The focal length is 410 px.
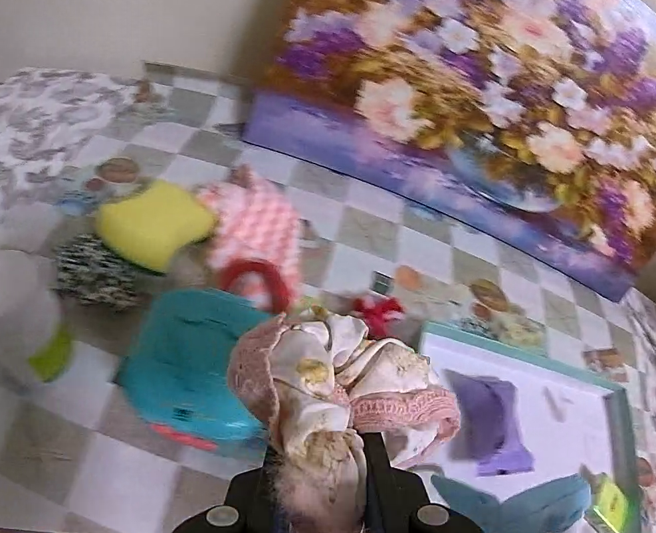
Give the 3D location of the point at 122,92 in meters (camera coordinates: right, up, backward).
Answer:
(-0.291, 0.265, -0.501)

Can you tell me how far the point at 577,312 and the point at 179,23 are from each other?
0.670 meters

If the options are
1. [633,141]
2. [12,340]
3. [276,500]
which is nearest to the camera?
[276,500]

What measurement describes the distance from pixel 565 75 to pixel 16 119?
698 millimetres

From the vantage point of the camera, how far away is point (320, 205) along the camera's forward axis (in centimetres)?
44.3

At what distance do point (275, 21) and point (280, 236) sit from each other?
31.7cm

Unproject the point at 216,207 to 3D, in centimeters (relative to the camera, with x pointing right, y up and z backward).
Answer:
(-9.8, 5.4, -35.2)

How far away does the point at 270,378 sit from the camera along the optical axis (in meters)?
0.103

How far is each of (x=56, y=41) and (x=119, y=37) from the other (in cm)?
13.5

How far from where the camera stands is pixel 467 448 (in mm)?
305

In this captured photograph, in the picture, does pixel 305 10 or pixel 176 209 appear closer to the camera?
pixel 176 209

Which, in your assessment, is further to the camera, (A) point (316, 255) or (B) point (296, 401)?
(A) point (316, 255)

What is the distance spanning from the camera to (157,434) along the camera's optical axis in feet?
0.821

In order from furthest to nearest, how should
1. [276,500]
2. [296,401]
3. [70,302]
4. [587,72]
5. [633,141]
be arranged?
1. [633,141]
2. [587,72]
3. [70,302]
4. [296,401]
5. [276,500]

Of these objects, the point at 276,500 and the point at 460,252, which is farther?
the point at 460,252

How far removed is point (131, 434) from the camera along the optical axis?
24.4 cm

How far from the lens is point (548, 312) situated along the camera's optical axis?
0.448 metres

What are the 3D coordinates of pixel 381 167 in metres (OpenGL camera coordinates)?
(0.064, 0.120, -0.478)

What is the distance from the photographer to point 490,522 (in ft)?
0.480

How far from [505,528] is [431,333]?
21.1 centimetres

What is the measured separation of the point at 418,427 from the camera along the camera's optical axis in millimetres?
116

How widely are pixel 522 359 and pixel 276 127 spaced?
0.373 metres

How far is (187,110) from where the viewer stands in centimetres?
49.4
